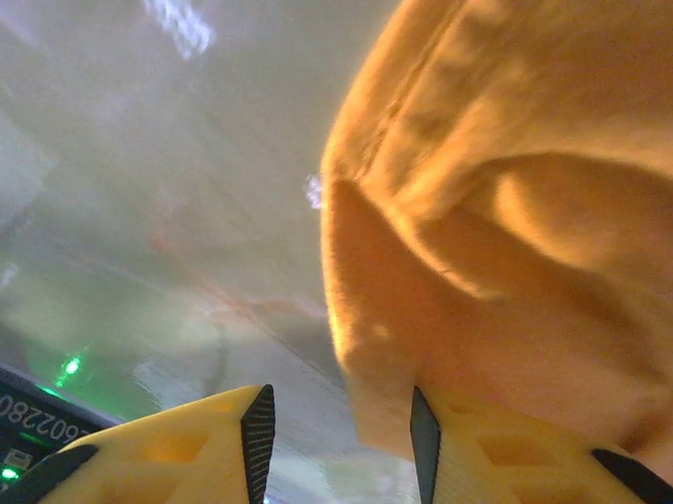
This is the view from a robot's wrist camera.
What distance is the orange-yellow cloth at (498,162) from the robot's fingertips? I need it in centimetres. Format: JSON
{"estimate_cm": 5.8}
